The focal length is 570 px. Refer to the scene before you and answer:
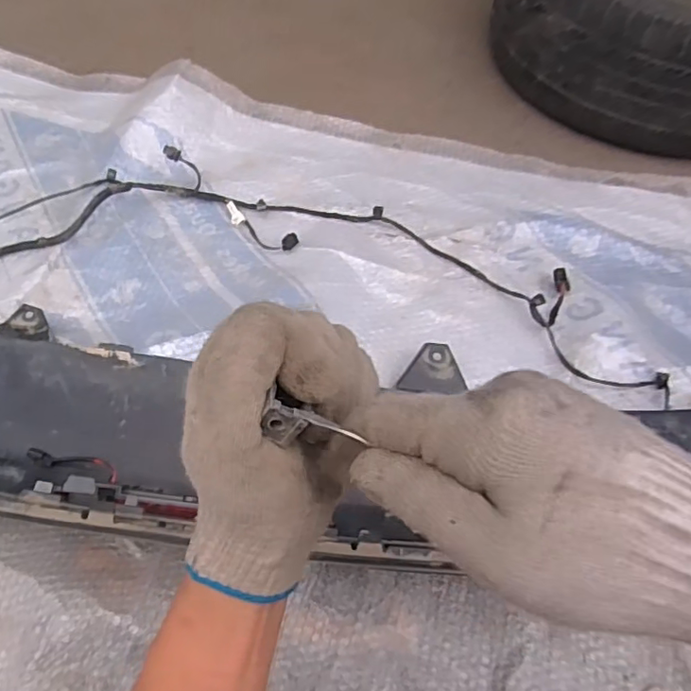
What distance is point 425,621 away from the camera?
592 mm

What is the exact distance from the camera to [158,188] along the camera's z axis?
0.89 m

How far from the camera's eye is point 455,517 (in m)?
0.19

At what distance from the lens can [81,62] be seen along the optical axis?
1.09m

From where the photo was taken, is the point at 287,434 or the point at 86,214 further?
the point at 86,214

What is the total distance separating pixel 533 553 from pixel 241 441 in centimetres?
10.4

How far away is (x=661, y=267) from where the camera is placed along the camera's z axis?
37.51 inches

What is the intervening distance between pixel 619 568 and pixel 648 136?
3.454ft

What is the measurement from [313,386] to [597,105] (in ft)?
3.27

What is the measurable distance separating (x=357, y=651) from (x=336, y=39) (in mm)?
1140

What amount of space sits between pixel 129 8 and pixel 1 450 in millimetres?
1038

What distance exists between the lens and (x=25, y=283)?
764 millimetres

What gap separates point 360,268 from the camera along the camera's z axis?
0.85 metres

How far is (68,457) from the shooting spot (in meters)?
0.63

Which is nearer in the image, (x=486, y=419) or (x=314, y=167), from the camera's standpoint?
(x=486, y=419)

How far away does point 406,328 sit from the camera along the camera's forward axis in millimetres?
823

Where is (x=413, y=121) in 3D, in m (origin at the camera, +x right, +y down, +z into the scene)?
(0.107, -0.400, 1.096)

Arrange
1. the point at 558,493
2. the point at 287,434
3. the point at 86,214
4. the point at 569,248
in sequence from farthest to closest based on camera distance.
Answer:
the point at 569,248 > the point at 86,214 > the point at 287,434 > the point at 558,493

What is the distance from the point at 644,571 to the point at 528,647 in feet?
1.64

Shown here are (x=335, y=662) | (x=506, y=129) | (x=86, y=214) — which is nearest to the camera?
(x=335, y=662)

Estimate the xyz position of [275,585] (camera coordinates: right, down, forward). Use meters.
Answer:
(-0.033, 0.109, 0.245)

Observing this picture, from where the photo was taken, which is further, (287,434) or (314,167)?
(314,167)

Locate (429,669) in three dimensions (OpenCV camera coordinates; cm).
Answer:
(7.9, 32.8, 57.2)
